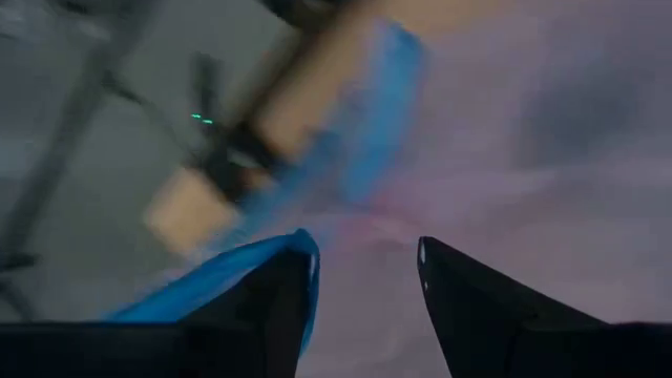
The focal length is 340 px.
(1) Please report the distance between the lens and pixel 232,36.
A. 111.0 cm
B. 46.4 cm
C. 171.8 cm
D. 71.8 cm
Solution: A. 111.0 cm
(2) Give me the range from the camera to pixel 295,54.
A. 21.6 cm
B. 32.8 cm
Solution: B. 32.8 cm
(3) Would you say pixel 617,239 lies more than 10 cm from where the camera is?
A. No
B. Yes
Solution: B. Yes
(4) Looking at this photo, what's the depth of pixel 186,56?
A. 124.6 cm
B. 57.2 cm
Solution: A. 124.6 cm
(5) Need depth of pixel 191,34 from the camera.
A. 72.3 cm
B. 121.1 cm
Solution: B. 121.1 cm
(6) Say the depth of pixel 484,116.
A. 9.1 cm
B. 19.2 cm
C. 13.3 cm
D. 27.8 cm
Solution: D. 27.8 cm
(7) Find the real distance, not the image one, between pixel 186,56 and pixel 295,54.
A. 232.8 cm
B. 111.7 cm
Solution: B. 111.7 cm
